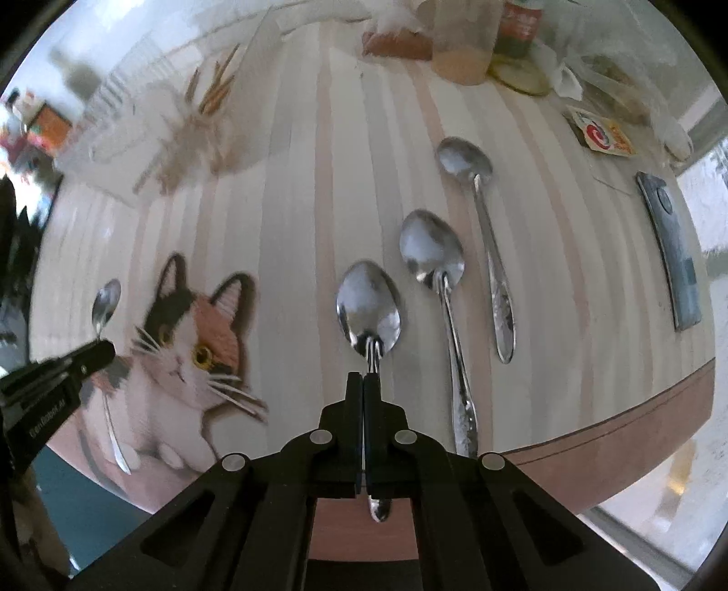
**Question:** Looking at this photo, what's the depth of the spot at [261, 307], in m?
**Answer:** 0.162

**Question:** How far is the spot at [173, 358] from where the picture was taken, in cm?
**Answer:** 16.2

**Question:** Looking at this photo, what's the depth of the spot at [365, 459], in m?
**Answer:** 0.074

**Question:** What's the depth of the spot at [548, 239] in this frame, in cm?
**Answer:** 15.4

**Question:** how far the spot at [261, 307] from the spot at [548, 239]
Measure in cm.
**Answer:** 19.0

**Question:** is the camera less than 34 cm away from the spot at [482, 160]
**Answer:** yes

